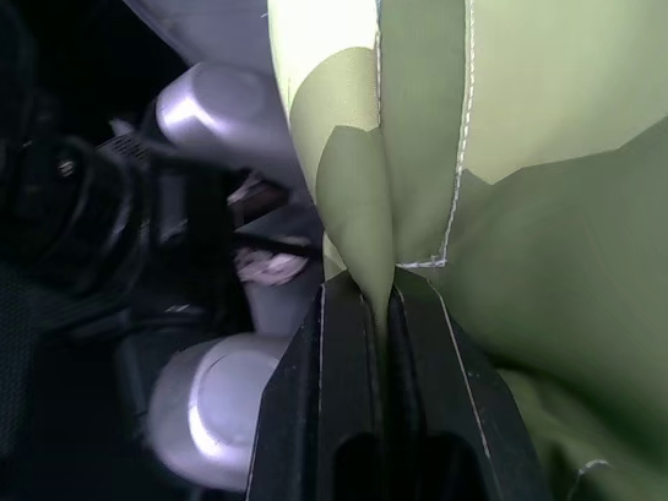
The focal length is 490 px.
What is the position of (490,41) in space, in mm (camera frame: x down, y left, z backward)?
(-40, -30, -93)

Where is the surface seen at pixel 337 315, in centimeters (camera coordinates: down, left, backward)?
(1.0, -0.1, -7.4)

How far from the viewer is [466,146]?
0.306ft

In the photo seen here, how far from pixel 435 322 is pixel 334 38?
0.06 metres

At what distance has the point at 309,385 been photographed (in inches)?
2.51

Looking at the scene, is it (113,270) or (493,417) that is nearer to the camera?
(493,417)

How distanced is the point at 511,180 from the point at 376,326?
0.04m

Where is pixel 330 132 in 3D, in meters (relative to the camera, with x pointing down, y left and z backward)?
(-0.021, 0.001, -0.088)

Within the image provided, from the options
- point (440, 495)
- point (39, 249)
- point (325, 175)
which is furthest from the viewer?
point (39, 249)

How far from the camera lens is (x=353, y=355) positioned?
0.07 metres

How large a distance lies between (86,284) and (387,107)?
0.516 ft

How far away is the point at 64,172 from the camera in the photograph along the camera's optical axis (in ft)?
0.55

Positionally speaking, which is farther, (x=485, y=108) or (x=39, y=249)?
(x=39, y=249)

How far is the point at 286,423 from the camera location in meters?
0.06

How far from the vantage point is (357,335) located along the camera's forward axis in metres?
0.07

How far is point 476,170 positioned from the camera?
9.4 centimetres

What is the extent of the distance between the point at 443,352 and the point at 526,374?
1.11 inches

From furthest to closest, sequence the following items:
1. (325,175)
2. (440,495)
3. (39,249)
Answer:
(39,249) → (325,175) → (440,495)

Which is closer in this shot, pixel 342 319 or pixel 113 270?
pixel 342 319

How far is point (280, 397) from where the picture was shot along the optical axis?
64 mm

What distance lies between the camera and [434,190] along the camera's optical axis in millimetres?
94

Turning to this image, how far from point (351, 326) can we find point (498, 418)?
0.02 m

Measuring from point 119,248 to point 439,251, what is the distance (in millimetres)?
144
